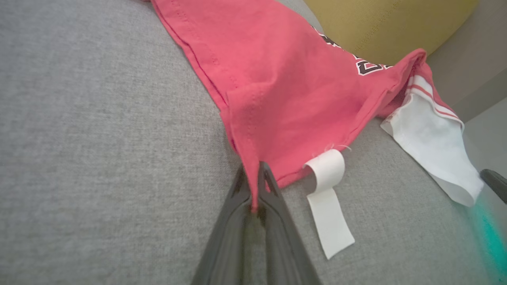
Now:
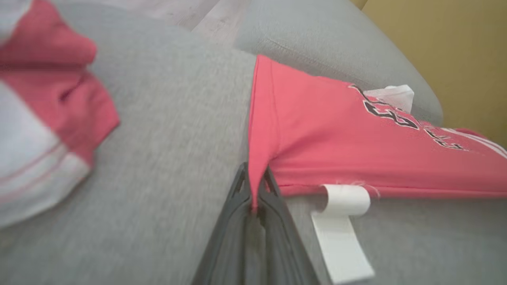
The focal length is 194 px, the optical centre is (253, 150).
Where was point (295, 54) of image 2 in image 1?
out of view
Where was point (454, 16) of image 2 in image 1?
out of view
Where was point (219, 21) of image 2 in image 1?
out of view
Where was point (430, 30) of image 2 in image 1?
out of view
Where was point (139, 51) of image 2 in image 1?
out of view
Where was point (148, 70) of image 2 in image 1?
out of view
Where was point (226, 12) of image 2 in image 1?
out of view
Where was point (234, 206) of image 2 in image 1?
on the gripper
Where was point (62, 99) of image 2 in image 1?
out of view
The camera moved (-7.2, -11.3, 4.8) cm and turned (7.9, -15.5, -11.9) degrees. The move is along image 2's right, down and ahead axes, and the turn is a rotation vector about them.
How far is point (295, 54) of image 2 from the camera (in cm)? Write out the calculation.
In image 1: out of view, so can't triangulate
Depth ≈ 37.8 cm
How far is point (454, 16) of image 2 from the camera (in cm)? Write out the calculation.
In image 1: out of view, so can't triangulate
Depth ≈ 56.7 cm
